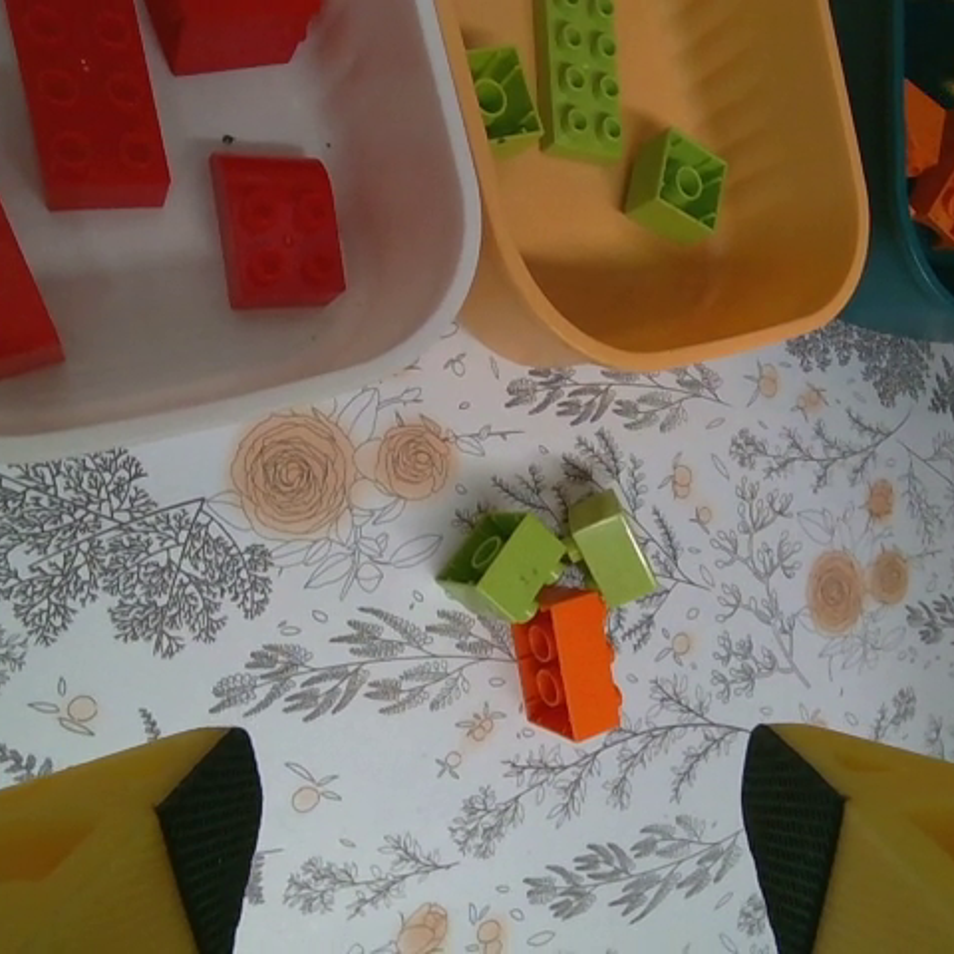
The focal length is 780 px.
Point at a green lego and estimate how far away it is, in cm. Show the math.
Position in the image: (680, 177)
Endpoints: (656, 232), (699, 147)
Span in pixels = √((699 − 656)² + (232 − 147)²) = 95 px
Physical span ≈ 3.7 cm
Depth = focal length × physical span ÷ span in pixels = 780 × 3.7 ÷ 95 = 30.4 cm
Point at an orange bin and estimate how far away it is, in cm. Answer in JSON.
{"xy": [579, 287], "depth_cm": 29.9}
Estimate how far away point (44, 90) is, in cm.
19.8
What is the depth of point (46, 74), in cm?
19.8
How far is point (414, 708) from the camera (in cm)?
26.4
